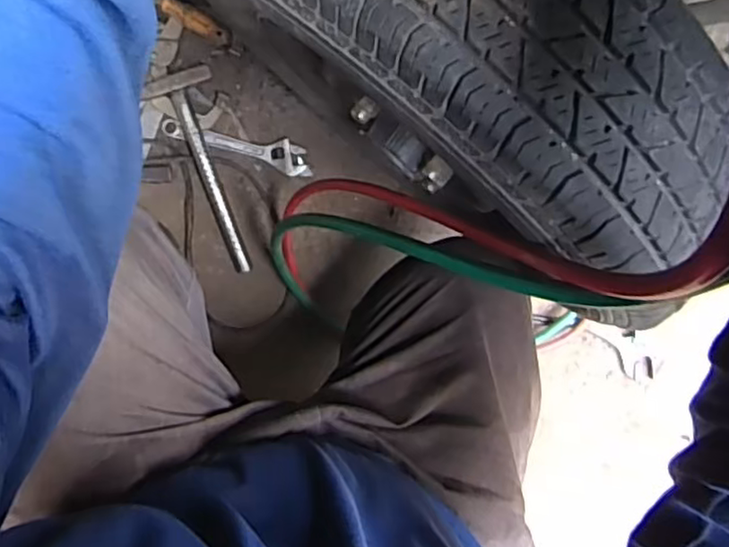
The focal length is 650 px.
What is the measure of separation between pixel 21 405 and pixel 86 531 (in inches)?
2.65

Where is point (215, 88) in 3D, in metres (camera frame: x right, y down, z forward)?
(-0.208, -0.259, 0.915)

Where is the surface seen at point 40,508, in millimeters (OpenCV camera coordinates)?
(-217, 158, 439)

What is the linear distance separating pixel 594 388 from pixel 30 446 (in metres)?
0.873

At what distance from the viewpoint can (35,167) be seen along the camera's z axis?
27.4 cm

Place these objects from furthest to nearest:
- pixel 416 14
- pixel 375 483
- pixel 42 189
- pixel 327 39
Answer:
pixel 375 483
pixel 327 39
pixel 416 14
pixel 42 189

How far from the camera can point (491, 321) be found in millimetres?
633

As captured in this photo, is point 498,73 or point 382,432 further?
point 382,432

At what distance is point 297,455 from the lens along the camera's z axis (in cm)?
47.8

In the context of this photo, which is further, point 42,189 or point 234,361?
point 234,361

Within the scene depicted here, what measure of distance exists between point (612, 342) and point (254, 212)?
570 millimetres

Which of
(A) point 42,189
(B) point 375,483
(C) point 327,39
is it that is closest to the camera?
(A) point 42,189

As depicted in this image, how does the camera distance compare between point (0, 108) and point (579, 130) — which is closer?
point (0, 108)

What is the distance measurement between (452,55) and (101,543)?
292mm

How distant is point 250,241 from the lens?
0.926 meters

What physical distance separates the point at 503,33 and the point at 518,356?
37.8 centimetres

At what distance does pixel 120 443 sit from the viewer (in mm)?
453

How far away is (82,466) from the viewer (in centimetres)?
44.3

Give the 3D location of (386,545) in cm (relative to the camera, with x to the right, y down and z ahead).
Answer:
(1.4, 17.3, 41.5)

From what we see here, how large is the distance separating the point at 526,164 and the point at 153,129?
0.687 m

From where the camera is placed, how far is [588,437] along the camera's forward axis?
3.353 feet

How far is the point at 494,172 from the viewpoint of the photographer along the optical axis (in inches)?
14.69

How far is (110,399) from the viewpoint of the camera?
444 millimetres
